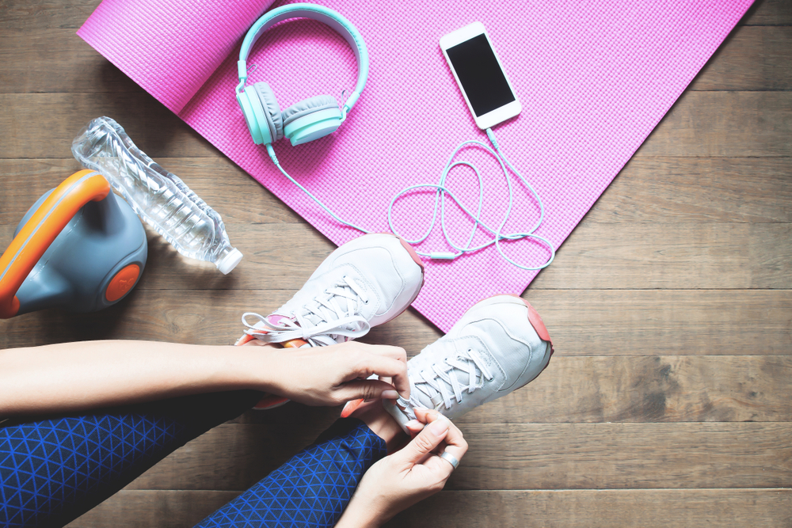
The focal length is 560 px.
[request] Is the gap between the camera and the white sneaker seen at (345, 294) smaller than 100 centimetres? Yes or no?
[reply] yes
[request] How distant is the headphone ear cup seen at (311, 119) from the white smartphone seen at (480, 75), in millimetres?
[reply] 206
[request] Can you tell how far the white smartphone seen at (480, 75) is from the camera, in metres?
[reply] 0.656
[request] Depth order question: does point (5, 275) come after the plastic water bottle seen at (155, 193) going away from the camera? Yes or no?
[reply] no
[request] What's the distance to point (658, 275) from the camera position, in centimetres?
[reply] 66.2
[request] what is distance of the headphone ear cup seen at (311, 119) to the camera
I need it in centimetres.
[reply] 60.8
